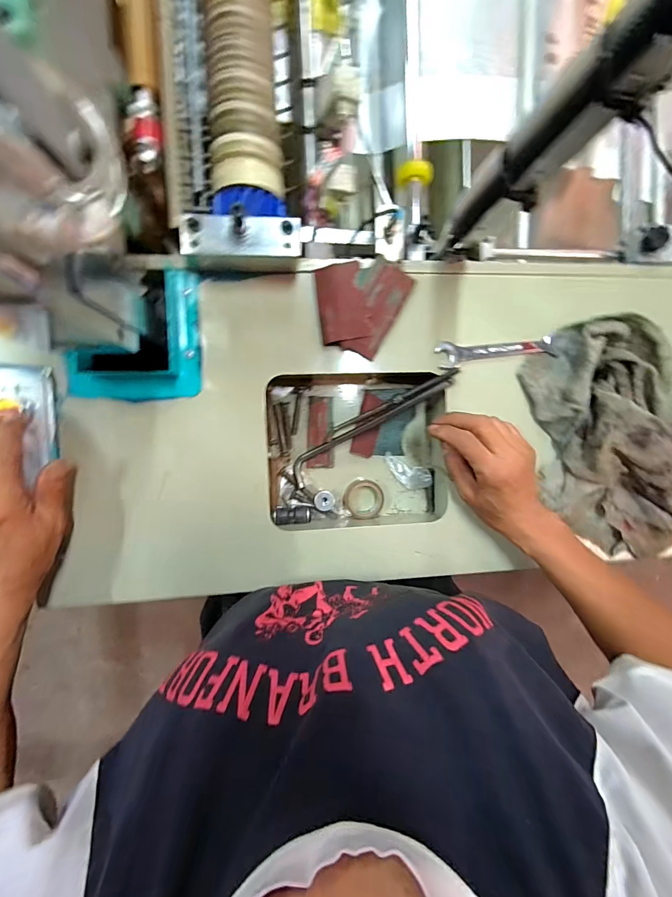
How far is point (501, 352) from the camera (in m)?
0.393
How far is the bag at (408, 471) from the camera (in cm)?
44.7
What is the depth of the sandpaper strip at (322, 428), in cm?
43.8
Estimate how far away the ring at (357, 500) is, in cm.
44.1
